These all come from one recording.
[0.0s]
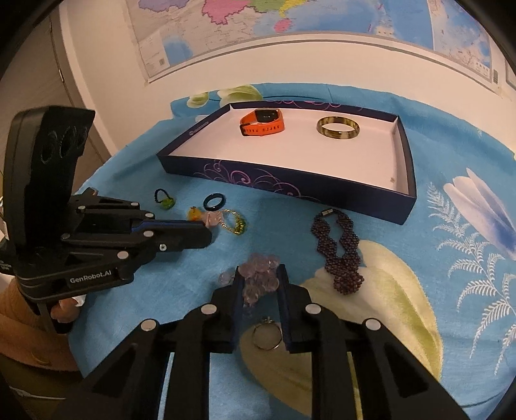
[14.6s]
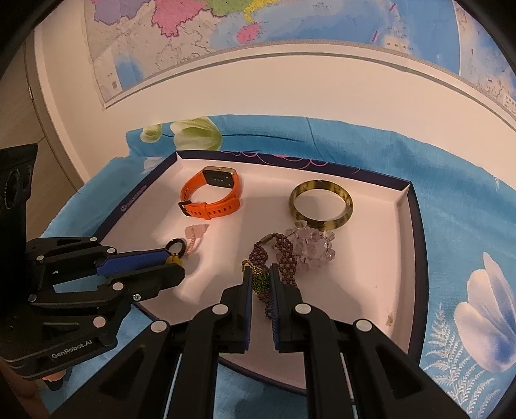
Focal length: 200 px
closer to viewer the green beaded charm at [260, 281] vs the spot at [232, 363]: The spot at [232, 363].
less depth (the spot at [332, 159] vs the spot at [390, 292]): The spot at [390, 292].
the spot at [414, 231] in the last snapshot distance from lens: 0.127 m.
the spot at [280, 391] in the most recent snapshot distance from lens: 0.090 m.
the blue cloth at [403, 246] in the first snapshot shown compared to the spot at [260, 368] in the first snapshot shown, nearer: The spot at [260, 368] in the first snapshot shown.
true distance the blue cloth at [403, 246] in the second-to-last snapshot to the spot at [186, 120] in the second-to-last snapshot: 0.486 m.
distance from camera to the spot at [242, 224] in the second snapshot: 0.183 m.
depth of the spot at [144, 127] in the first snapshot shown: 0.686 m.
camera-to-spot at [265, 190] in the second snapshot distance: 0.208 m.
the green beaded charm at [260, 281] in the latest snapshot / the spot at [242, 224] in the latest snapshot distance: 0.064 m.
